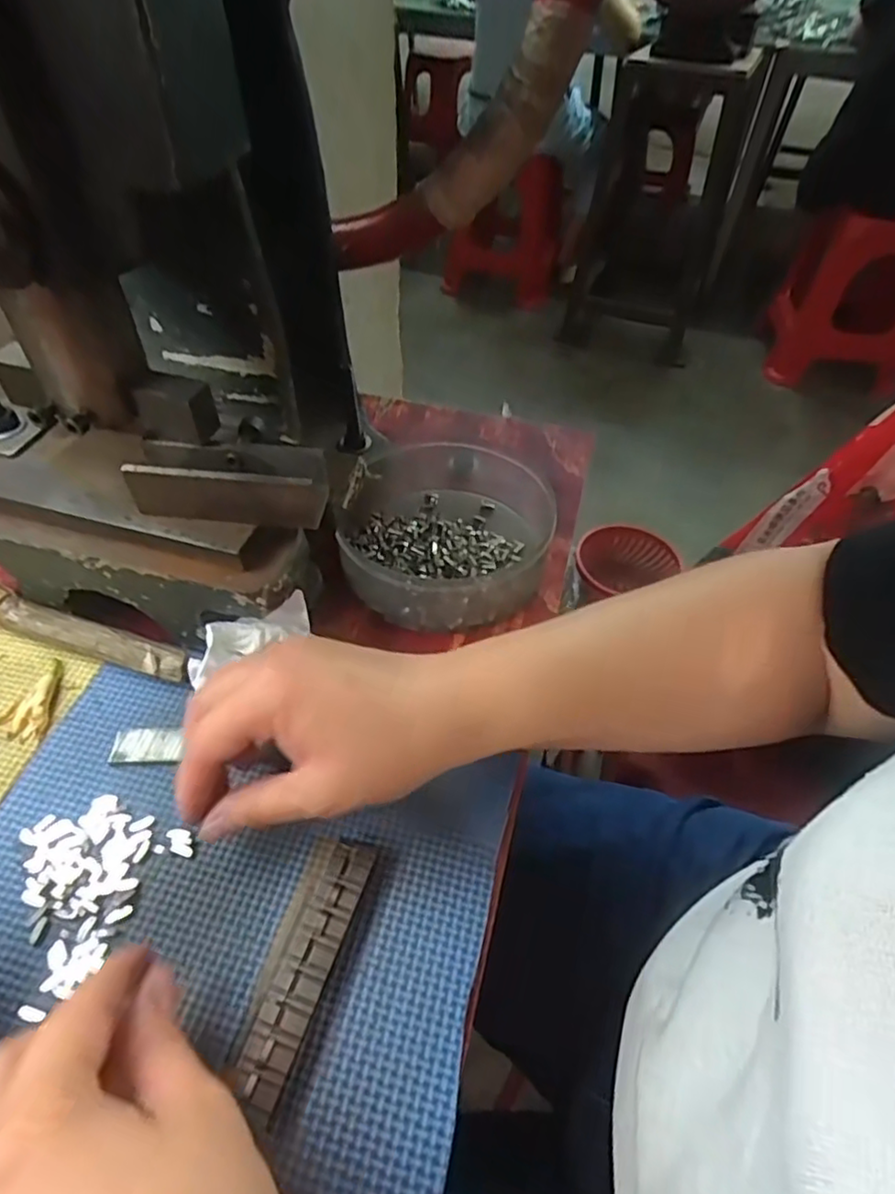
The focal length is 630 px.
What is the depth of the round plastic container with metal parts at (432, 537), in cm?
41.7
